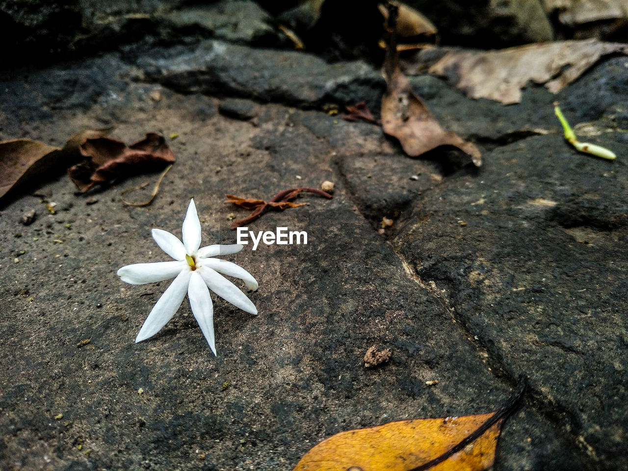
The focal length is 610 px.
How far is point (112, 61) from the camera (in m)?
0.247
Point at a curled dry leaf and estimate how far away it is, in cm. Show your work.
Location: (414, 116)
Endpoints: (384, 60), (477, 166)
Size in pixels = sqrt((477 - 384)^2 + (166 - 60)^2) = 141 px
True size: about 5.1 cm
Depth = focal length * true size / size in pixels = 610 * 5.1 / 141 = 22.1 cm
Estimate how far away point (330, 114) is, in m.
0.234
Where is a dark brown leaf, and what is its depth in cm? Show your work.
Location: (119, 160)
Endpoints: (67, 171), (170, 147)
Size in pixels = sqrt((170 - 67)^2 + (171 - 147)^2) = 106 px
True size: about 3.6 cm
Depth = focal length * true size / size in pixels = 610 * 3.6 / 106 = 20.7 cm
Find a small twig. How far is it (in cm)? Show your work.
Location: (273, 203)
Endpoints: (231, 223), (327, 193)
Size in pixels = sqrt((327 - 231)^2 + (223 - 193)^2) = 101 px
True size: about 3.2 cm
Depth = focal length * true size / size in pixels = 610 * 3.2 / 101 = 19.3 cm
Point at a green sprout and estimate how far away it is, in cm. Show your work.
Location: (580, 144)
Endpoints: (554, 112), (612, 159)
Size in pixels = sqrt((612 - 554)^2 + (159 - 112)^2) = 75 px
True size: about 2.4 cm
Depth = focal length * true size / size in pixels = 610 * 2.4 / 75 = 19.5 cm
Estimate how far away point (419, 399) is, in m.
0.143
